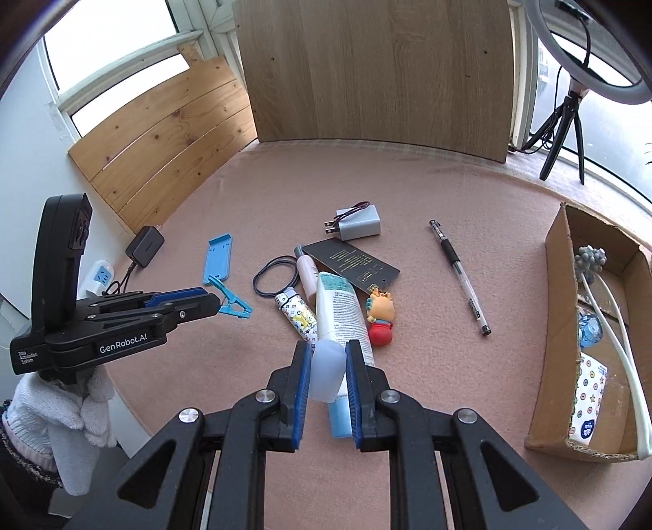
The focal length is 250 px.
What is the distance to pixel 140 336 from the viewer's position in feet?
0.357

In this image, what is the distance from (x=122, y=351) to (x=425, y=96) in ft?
1.668

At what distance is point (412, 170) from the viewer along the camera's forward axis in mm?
349

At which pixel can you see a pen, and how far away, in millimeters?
(460, 274), 229 millimeters

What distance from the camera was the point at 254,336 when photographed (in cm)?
24.2

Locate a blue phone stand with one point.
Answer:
(217, 256)

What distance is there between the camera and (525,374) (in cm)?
16.2

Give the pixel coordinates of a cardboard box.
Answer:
(554, 326)

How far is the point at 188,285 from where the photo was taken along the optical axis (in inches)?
11.92

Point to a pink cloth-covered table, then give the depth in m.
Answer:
(407, 183), 0.332 m

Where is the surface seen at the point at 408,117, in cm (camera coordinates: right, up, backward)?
(14.6, 30.0, -36.7)

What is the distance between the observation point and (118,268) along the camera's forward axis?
1.236ft

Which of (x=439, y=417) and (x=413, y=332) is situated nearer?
(x=439, y=417)

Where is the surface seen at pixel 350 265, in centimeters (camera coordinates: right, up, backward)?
(2.4, 1.8, -25.4)

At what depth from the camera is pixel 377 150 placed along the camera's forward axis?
403 mm

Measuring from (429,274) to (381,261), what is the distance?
53mm

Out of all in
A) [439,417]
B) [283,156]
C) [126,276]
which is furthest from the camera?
[283,156]

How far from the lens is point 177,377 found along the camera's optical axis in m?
0.229

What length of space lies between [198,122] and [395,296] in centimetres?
55.0

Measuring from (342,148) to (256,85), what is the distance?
266 millimetres

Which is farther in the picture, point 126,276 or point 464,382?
point 126,276
